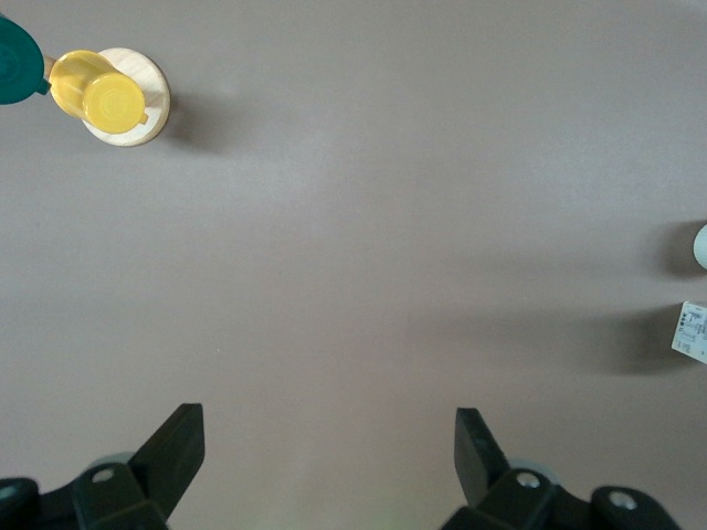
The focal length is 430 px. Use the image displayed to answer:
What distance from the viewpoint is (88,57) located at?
0.467 metres

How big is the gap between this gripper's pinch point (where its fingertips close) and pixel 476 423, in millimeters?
58

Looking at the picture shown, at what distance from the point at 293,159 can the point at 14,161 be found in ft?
1.359

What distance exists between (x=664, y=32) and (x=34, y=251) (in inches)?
36.85

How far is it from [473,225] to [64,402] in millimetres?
696

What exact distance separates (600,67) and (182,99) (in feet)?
1.868

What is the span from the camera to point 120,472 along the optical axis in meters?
0.106

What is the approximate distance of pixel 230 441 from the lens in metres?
0.677

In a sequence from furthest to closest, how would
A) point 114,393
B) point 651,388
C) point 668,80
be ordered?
point 114,393 > point 651,388 > point 668,80

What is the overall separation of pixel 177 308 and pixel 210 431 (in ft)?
0.667

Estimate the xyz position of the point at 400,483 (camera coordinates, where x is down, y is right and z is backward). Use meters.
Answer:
(0.337, 0.069, -0.671)

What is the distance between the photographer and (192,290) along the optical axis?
0.642 meters

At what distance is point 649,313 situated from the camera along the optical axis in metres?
0.609

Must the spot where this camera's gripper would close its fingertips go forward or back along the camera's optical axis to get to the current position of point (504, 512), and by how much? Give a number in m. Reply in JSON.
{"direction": "back", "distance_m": 0.074}

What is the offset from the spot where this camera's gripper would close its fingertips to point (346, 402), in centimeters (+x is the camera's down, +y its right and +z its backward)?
(14.1, -0.6, -49.1)

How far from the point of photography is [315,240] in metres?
0.619

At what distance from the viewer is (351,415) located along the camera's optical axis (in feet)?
2.159

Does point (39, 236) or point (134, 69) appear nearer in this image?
point (134, 69)

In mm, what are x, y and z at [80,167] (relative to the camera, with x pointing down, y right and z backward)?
(-150, -405, -621)

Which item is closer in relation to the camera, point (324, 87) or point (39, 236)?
point (324, 87)

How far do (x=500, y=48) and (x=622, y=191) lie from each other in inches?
10.10

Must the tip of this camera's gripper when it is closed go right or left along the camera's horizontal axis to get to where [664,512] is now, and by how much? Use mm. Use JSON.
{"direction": "right", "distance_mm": 78}

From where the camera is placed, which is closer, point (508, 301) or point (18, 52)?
point (18, 52)

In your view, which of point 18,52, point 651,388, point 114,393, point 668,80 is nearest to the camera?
point 18,52

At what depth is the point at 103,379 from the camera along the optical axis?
26.47 inches

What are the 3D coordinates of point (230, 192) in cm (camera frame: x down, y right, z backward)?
(-11.1, -18.2, -61.5)

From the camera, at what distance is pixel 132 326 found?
2.152 ft
